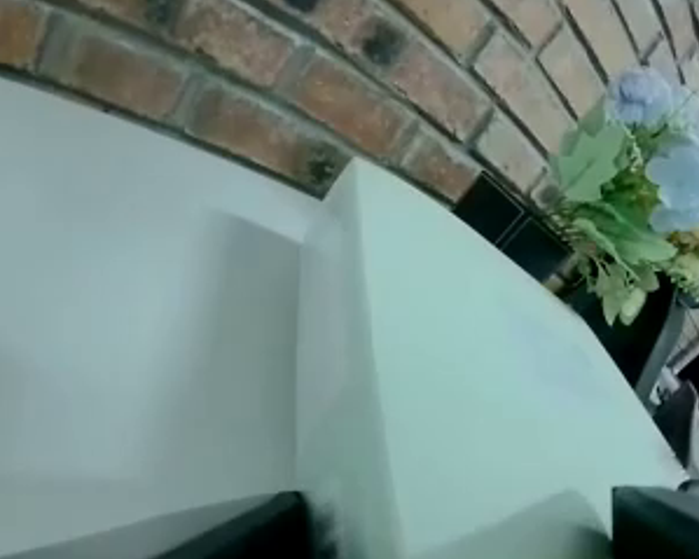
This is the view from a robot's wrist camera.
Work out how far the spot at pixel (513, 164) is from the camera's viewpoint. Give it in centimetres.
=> ~37.1cm
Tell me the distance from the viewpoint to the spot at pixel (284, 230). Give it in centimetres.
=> ~28.0cm
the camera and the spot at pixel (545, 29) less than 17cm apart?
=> no
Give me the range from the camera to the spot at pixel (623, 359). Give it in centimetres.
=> ~39.9cm
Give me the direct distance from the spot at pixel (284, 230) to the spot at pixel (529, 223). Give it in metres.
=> ~0.194m
